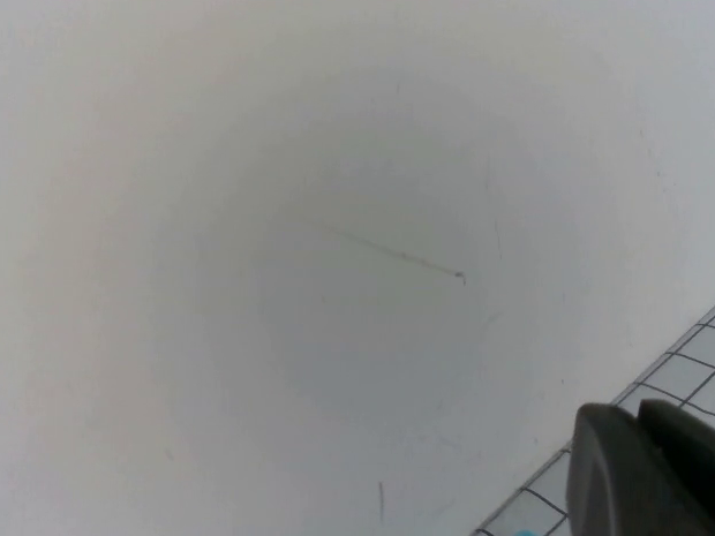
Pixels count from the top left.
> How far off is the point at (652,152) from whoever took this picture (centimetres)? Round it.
52 cm
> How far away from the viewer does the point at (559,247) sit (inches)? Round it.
19 in
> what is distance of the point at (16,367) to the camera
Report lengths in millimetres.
314 mm
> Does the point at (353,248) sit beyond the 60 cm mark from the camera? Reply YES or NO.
NO
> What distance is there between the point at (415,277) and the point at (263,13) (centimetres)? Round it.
18 cm
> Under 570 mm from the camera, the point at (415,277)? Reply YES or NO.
YES
